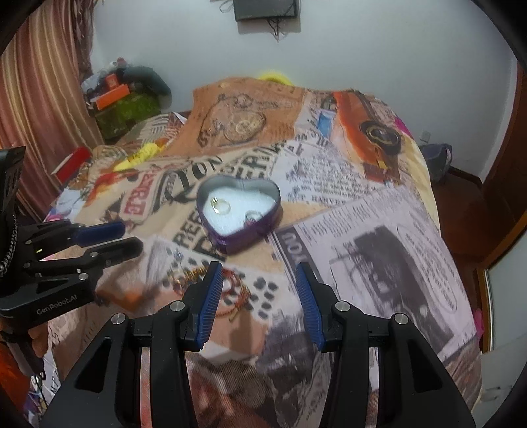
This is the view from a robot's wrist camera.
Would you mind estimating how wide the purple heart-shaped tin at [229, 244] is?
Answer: 9.9 cm.
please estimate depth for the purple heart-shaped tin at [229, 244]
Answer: 20.7 cm.
